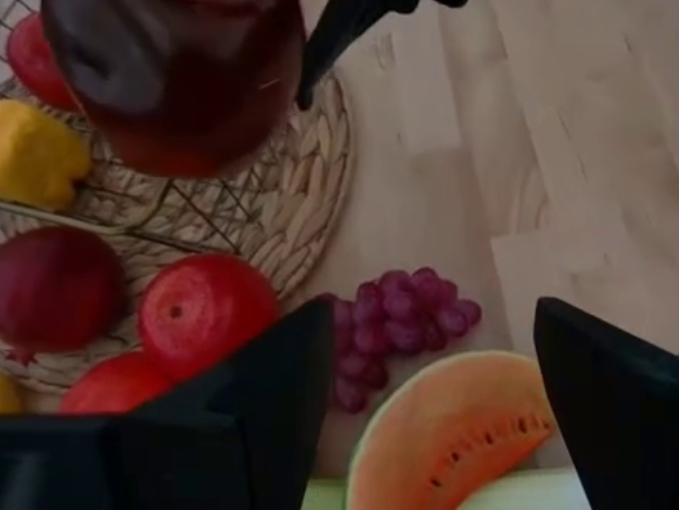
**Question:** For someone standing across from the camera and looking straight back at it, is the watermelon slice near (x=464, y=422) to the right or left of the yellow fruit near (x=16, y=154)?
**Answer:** Left

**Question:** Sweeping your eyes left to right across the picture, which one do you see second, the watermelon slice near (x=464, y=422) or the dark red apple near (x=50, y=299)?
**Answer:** The watermelon slice

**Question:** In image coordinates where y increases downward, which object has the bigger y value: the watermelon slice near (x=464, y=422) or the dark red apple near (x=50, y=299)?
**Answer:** The watermelon slice

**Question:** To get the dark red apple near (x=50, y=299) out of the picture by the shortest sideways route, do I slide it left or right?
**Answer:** Left

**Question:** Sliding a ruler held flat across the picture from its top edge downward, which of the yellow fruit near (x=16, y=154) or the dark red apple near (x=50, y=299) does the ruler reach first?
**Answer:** The yellow fruit

